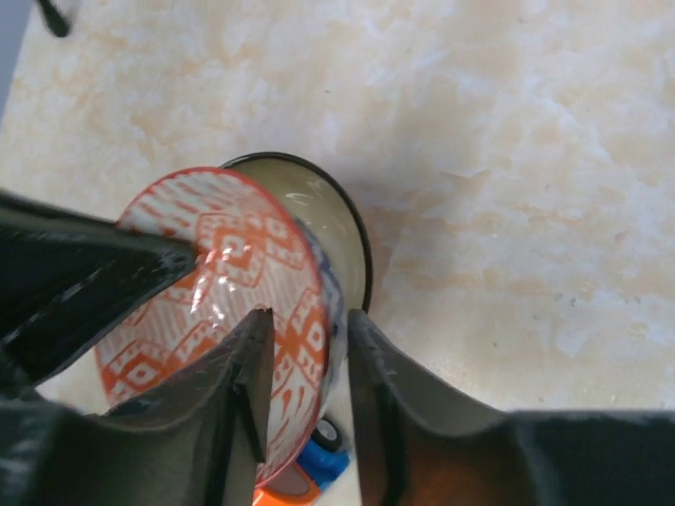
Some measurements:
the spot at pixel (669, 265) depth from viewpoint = 22.2 cm.
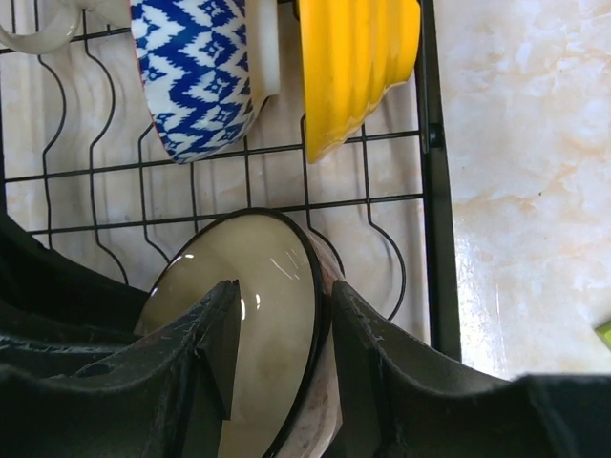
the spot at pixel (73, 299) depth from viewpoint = 20.3 cm.
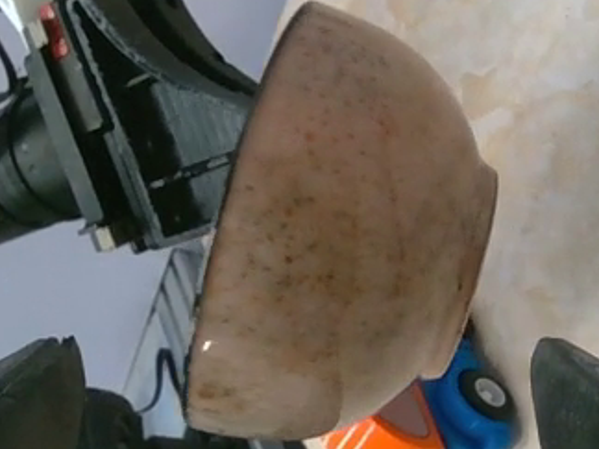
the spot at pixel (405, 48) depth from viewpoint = 21.5 cm.
